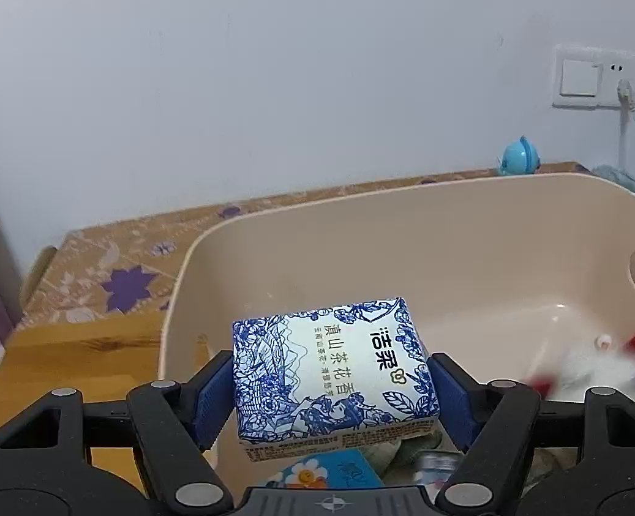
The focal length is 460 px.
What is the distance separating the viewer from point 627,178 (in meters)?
0.626

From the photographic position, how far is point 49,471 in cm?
6.1

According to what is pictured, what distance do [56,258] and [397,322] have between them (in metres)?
0.494

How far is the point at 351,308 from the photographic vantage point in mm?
154

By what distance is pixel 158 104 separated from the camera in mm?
491

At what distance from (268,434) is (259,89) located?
454 mm

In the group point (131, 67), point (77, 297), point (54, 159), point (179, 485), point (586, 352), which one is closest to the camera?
point (179, 485)

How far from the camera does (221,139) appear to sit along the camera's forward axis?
52.7cm

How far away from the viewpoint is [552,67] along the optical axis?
531 millimetres

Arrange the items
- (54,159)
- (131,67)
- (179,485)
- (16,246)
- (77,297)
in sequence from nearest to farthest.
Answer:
1. (179,485)
2. (77,297)
3. (131,67)
4. (54,159)
5. (16,246)

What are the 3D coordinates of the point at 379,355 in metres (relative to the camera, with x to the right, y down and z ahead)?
(0.019, 0.030, 0.140)

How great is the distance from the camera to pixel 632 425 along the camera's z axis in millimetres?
73

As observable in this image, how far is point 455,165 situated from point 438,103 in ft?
0.307

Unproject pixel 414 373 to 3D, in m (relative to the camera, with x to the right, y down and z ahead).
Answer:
(0.029, 0.035, 0.135)

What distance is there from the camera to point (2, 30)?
0.397 m

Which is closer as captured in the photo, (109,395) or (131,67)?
(109,395)

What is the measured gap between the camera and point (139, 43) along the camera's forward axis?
0.448 meters

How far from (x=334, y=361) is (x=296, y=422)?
0.023 metres

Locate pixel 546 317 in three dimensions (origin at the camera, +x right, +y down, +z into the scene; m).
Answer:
(0.185, 0.049, 0.336)

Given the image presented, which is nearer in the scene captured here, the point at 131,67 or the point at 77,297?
the point at 77,297

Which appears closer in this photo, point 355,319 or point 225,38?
point 355,319

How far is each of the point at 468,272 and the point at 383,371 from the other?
0.694 ft

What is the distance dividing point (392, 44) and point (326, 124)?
0.417 feet
